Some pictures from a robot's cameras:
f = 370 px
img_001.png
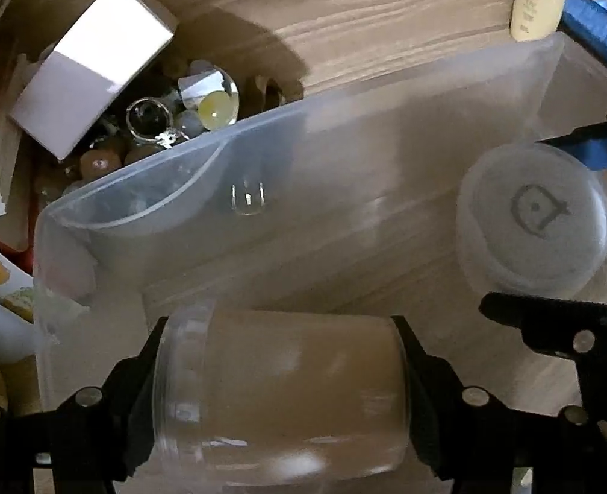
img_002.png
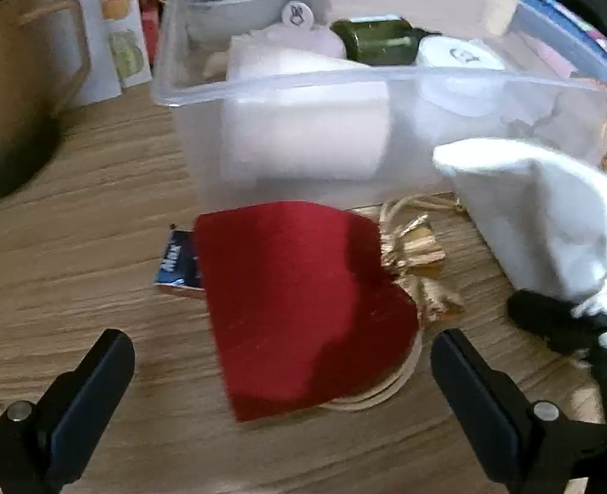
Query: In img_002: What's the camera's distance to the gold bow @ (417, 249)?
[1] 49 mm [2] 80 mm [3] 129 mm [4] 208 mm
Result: [3] 129 mm
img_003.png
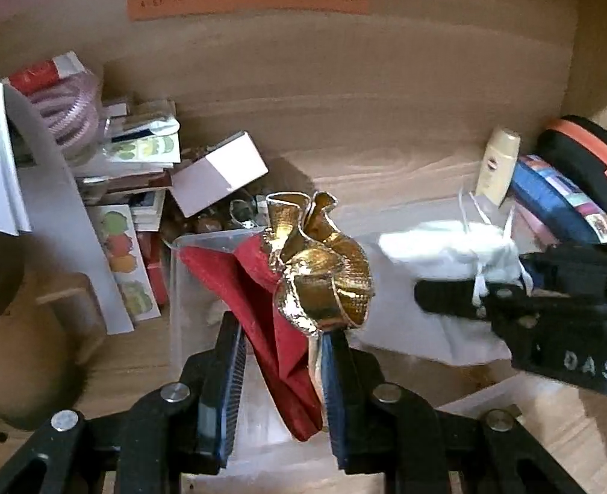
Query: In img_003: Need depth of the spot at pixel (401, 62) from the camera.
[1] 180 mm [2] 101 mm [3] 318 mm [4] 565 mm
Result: [3] 318 mm
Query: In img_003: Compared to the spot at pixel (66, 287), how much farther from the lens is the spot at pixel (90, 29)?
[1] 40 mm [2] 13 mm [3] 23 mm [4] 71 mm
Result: [1] 40 mm
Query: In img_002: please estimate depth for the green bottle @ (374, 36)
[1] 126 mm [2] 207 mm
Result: [2] 207 mm
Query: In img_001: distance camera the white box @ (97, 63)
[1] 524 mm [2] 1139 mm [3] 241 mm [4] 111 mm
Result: [4] 111 mm
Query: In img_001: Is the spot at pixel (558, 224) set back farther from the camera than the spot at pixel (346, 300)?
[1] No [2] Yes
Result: [1] No
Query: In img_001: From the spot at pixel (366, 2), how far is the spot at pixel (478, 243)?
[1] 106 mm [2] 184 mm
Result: [2] 184 mm
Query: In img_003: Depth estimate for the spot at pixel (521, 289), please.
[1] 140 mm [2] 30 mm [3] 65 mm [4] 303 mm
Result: [1] 140 mm
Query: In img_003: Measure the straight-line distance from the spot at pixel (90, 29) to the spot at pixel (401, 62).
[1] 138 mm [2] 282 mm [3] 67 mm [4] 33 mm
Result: [2] 282 mm
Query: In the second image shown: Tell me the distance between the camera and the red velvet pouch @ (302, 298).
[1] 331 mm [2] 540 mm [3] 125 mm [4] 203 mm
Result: [3] 125 mm
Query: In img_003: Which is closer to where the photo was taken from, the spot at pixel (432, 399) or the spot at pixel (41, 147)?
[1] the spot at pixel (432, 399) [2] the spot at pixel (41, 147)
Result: [2] the spot at pixel (41, 147)
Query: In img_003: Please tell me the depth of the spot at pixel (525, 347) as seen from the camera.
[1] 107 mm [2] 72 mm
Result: [1] 107 mm
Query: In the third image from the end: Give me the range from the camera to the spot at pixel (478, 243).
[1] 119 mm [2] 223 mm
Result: [1] 119 mm
